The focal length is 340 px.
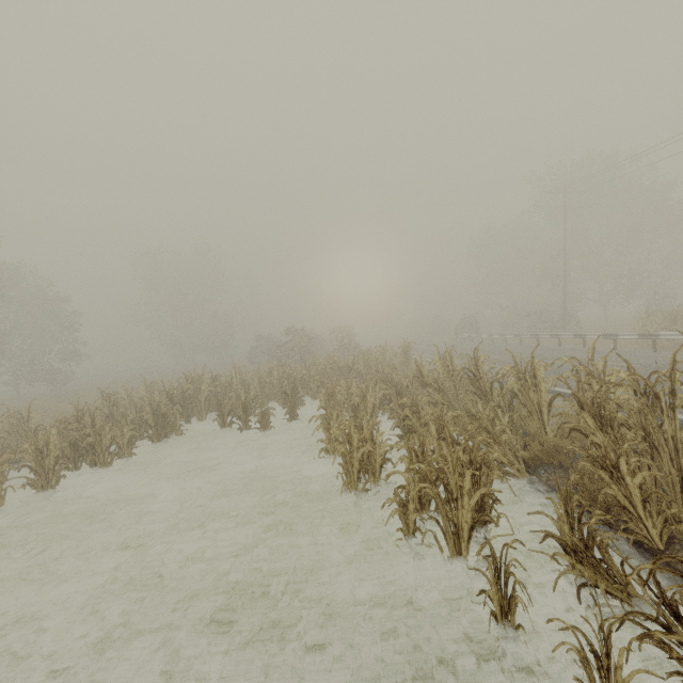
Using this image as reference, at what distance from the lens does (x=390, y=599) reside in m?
4.37

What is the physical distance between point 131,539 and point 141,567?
1.16 metres

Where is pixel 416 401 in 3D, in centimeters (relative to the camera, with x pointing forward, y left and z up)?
(840, -185, -148)

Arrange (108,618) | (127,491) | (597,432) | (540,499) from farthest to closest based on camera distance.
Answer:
(127,491)
(540,499)
(108,618)
(597,432)

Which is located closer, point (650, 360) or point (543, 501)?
point (543, 501)

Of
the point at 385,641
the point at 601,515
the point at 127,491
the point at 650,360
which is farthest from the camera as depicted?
the point at 650,360

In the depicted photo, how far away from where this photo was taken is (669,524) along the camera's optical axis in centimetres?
355

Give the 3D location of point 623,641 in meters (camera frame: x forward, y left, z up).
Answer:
(3.41, -2.82, -3.00)

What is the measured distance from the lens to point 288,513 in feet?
22.3

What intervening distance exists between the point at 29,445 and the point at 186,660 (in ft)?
22.9

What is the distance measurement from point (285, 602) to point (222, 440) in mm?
8218

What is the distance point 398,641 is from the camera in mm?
3764

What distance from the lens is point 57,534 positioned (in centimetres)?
705

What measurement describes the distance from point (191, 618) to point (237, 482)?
4.25 metres

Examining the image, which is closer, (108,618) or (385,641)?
(385,641)

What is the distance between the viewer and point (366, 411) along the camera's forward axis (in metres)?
9.91

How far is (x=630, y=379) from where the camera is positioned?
410 centimetres

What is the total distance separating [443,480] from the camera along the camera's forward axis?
4.17 metres

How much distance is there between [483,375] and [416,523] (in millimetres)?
4034

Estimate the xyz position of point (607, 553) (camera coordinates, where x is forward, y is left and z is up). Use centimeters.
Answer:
(325, -254, -202)

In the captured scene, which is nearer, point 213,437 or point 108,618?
point 108,618

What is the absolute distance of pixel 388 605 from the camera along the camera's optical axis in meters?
4.27
